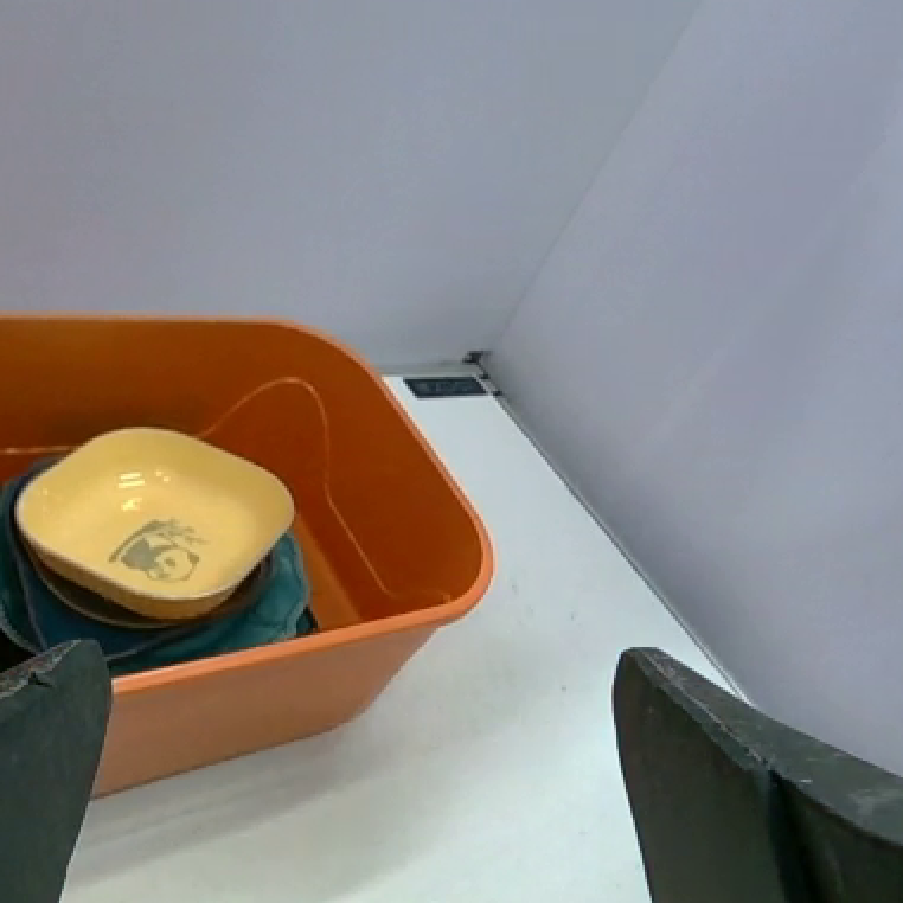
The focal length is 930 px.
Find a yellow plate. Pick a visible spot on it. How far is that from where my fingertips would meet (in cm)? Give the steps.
Where the fingertips would meet: at (356, 666), depth ~ 14.9 cm
Yellow plate: at (152, 517), depth ~ 59.2 cm
Forward = object depth - fingertip depth = 59.2 - 14.9 = 44.3 cm
Right of the fingertips ~ -14.5 cm
Down from the fingertips ~ -4.4 cm
Straight-line distance = sqrt(forward**2 + right**2 + down**2) = sqrt(44.3**2 + (-14.5)**2 + (-4.4)**2) = 46.8 cm
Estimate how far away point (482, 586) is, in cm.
56.9
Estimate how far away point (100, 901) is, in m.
0.52
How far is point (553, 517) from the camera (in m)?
0.95
